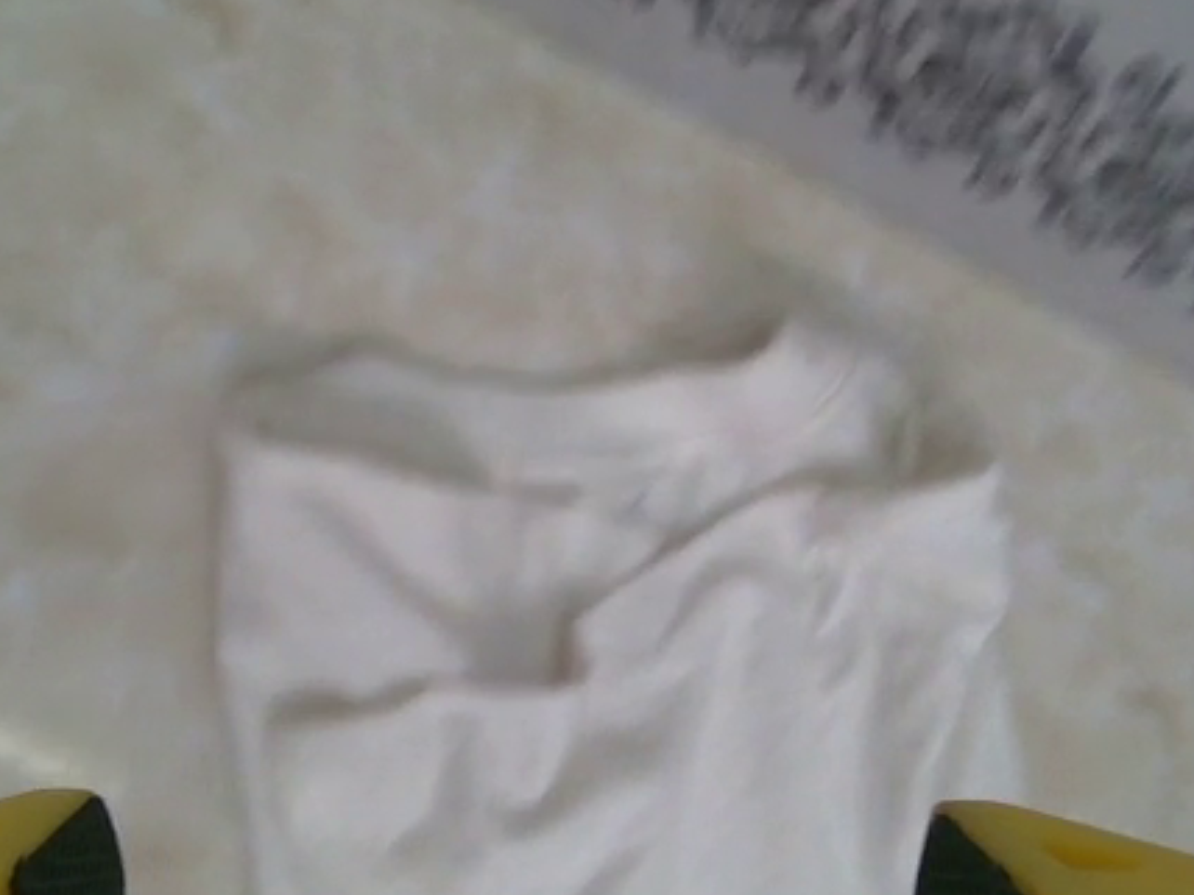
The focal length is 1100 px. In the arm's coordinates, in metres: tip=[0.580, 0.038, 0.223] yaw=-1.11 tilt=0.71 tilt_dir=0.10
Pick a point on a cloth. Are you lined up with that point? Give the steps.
Cloth: pixel (612, 670)
Where the gripper would land if lowered vertically: (292, 729)
Error right in the image ≈ 0.089 m
Error up in the image ≈ 0.016 m
Image right, in the arm's axes = (cos(yaw), sin(yaw)) = (cos(-1.11), sin(-1.11)) = (0.445, -0.896)
Image up, in the arm's axes = (-sin(yaw), cos(yaw)) = (0.896, 0.445)
Move = error right × image right + error up × image up = 0.089 × (0.445, -0.896) + 0.016 × (0.896, 0.445) = (0.054, -0.073) m
Goal = tip + move = (0.580, 0.038) + (0.054, -0.073) = (0.634, -0.035) m
Distance to move = √(0.054² + (-0.073)²) = 0.091 m
Lined up (within 0.02 m)? 0.091 ≥ 0.02, so no
